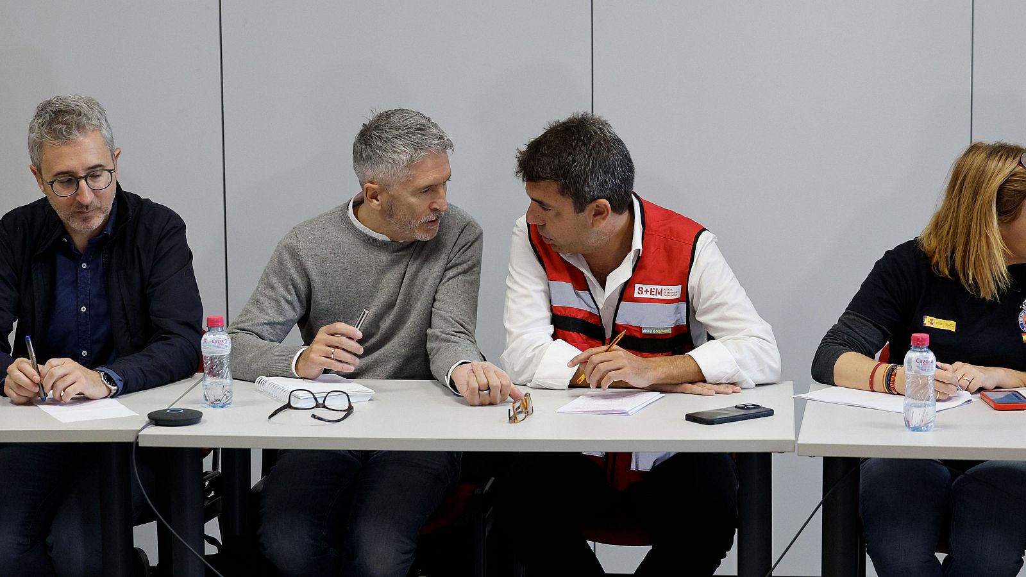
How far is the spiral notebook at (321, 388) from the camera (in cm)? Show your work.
Edges: (257, 388), (369, 388)
Physical size ≈ 23.2 cm
Size in the image = 369 - 257 = 112 px
Focal length ≈ 2540 px
Distance from the camera = focal length · physical size / size in the image = 2540 · 23.2 / 112 = 526.1 cm
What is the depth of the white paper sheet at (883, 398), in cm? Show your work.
Edges: (795, 396), (970, 402)
Physical size ≈ 35.3 cm
Size in the image = √((970 - 795)² + (402 - 396)²) = 175 px
Distance from the camera = focal length · physical size / size in the image = 2540 · 35.3 / 175 = 512.4 cm
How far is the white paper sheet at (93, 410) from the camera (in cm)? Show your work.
Edges: (38, 404), (136, 414)
Physical size ≈ 20.0 cm
Size in the image = √((136 - 38)² + (414 - 404)²) = 99 px
Distance from the camera = focal length · physical size / size in the image = 2540 · 20.0 / 99 = 513.1 cm
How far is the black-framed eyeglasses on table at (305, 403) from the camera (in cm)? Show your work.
Edges: (273, 410), (352, 414)
Physical size ≈ 15.9 cm
Size in the image = √((352 - 273)² + (414 - 410)²) = 79 px
Distance from the camera = focal length · physical size / size in the image = 2540 · 15.9 / 79 = 511.2 cm
